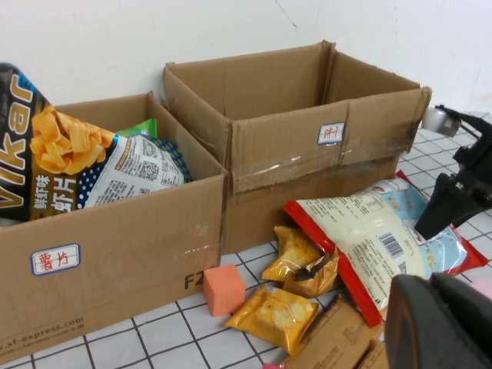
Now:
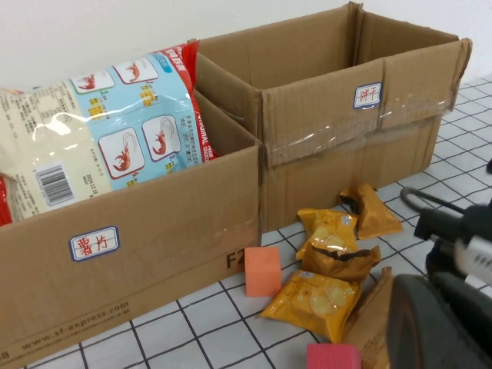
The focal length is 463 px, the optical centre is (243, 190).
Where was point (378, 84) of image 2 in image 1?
[341, 123]
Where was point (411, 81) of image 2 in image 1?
[373, 124]
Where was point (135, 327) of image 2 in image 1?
[88, 342]
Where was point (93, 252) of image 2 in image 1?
[53, 267]
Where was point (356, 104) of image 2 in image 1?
[320, 141]
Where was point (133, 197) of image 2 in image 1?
[98, 216]
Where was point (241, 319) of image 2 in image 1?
[193, 340]
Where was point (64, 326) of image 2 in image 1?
[18, 337]
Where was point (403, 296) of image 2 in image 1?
on the gripper
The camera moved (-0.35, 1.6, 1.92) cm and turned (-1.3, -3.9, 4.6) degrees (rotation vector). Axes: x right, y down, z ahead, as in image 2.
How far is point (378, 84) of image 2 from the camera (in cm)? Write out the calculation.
Same point in image 1: (341, 123)
Lens distortion: small
With the camera's turn undone = (341, 123) rotated by (1.3, 3.9, -4.6) degrees = (369, 102)
Shift in y = 102 - 84 = 18 px
Pixels from centre = 102 - 190 = -88 px
Depth = (focal length * move down - pixels from centre * move ahead) / shift = (463 * 1.6 - (-88) * 1.92) / 18 = (740.8 - (-168.96)) / 18 = 909.76 / 18 = 50.5 cm
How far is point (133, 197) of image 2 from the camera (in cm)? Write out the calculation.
Same point in image 1: (98, 216)
Lens distortion: small
With the camera's turn undone = (98, 216) rotated by (1.3, 3.9, -4.6) degrees = (134, 215)
Shift in y = 215 - 197 = 18 px
Pixels from centre = 215 - 190 = 25 px
Depth = (focal length * move down - pixels from centre * move ahead) / shift = (463 * 1.6 - 25 * 1.92) / 18 = (740.8 - 48) / 18 = 692.8 / 18 = 38.5 cm
